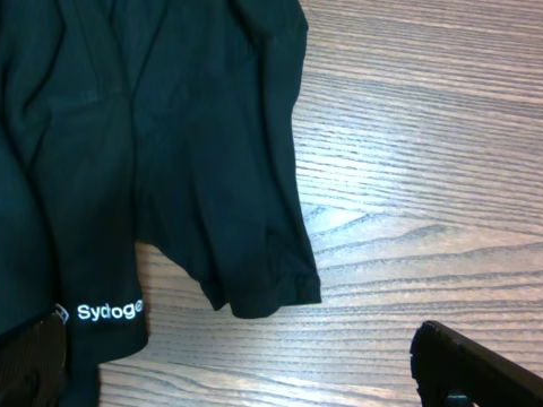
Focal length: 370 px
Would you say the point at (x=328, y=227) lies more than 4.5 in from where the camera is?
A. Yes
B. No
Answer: A
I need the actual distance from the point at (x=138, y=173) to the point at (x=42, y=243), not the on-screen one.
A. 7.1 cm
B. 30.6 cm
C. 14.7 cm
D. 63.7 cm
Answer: A
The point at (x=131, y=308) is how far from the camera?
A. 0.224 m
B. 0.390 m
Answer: A
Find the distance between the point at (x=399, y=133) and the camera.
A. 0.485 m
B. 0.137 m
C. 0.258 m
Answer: C
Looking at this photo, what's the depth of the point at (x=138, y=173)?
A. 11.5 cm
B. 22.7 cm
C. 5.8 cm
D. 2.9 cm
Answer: B
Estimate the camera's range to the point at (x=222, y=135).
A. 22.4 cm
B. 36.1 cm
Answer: A
